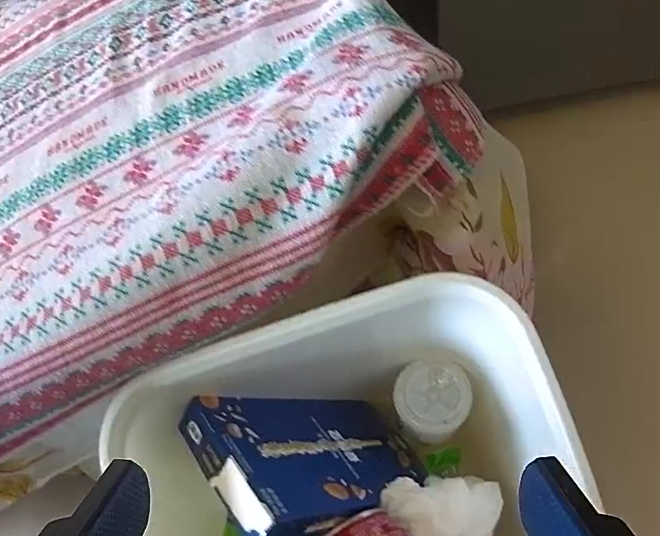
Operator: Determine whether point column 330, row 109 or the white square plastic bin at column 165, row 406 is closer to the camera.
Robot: Point column 330, row 109
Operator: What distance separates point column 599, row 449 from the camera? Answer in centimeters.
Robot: 42.8 cm
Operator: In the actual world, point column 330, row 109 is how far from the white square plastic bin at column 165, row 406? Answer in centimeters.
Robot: 17.3 cm
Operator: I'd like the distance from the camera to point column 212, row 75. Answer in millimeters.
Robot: 255 mm
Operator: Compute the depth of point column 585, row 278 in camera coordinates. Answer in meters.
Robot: 0.496 m
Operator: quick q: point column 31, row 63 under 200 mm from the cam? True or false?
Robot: False
